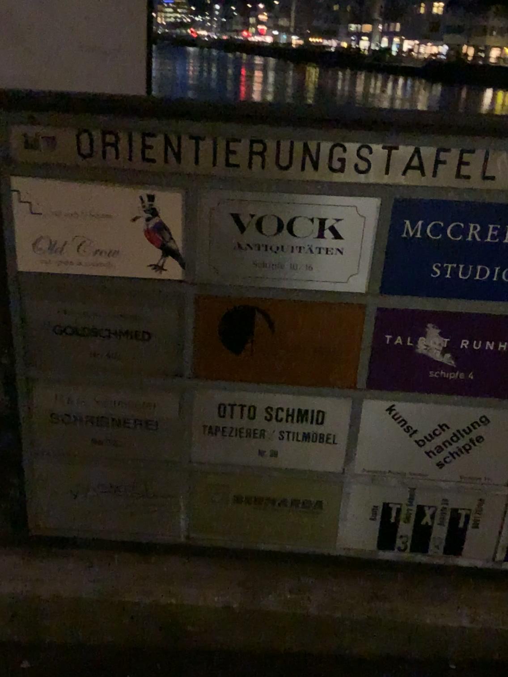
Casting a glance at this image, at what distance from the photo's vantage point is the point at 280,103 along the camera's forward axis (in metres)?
1.25

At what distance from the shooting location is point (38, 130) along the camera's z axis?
1.29 meters

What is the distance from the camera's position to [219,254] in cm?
136

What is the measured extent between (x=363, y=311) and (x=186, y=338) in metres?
0.35

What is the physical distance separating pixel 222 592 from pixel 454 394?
66 centimetres

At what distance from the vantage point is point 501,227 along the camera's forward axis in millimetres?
1314

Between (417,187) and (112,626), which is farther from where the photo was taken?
(112,626)

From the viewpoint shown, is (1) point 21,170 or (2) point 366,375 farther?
(2) point 366,375

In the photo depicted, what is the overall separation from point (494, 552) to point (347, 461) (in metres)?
0.41

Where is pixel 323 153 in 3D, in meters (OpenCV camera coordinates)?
(0.12, -0.33, 1.27)

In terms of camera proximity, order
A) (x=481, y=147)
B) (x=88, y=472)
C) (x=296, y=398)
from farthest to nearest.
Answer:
(x=88, y=472), (x=296, y=398), (x=481, y=147)

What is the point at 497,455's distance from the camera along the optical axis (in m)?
1.49

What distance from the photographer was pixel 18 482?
1.88m

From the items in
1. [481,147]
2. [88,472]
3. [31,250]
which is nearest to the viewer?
[481,147]

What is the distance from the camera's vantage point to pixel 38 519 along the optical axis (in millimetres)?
1594

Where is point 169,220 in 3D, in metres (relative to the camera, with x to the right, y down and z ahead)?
(-0.16, -0.22, 1.34)

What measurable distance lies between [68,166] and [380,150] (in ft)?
1.84

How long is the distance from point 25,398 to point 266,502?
0.57m

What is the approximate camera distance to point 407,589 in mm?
1606

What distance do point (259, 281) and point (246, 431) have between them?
0.33 meters

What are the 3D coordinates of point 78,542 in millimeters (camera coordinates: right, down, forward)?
(-415, 484, 1657)

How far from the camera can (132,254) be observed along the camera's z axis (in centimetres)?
136
